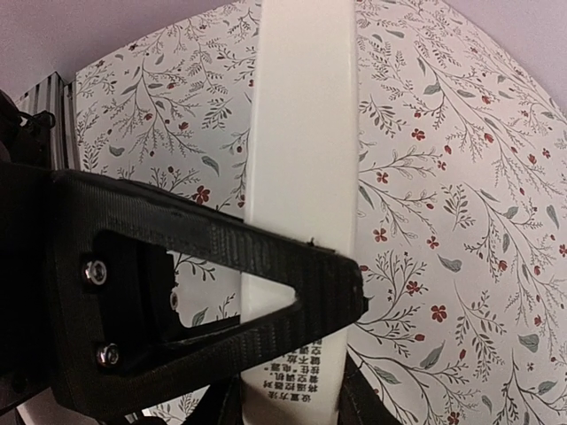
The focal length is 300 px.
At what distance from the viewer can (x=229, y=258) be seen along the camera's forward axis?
0.215 feet

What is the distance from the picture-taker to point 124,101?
35.8 cm

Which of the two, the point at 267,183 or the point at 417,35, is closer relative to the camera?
the point at 267,183

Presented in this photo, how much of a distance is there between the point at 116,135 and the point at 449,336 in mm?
430

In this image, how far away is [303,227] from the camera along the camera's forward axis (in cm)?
7.4

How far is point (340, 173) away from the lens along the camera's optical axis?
0.242 ft

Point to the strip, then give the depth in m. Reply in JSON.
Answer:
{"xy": [306, 134], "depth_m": 0.075}

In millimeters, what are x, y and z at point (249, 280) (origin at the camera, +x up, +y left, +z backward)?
(-17, 9, -74)

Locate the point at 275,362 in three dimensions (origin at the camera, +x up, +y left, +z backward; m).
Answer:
(-0.040, 0.003, -0.074)

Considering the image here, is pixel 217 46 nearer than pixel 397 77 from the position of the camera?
No

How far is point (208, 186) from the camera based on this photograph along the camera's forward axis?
0.981ft

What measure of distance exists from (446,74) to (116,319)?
46.2 centimetres

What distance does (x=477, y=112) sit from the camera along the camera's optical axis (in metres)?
0.334

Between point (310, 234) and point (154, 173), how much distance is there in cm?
28.1

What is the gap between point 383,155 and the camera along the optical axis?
308 millimetres

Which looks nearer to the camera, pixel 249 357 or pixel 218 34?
pixel 249 357

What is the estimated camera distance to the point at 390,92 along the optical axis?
0.346 m

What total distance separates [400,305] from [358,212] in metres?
0.096
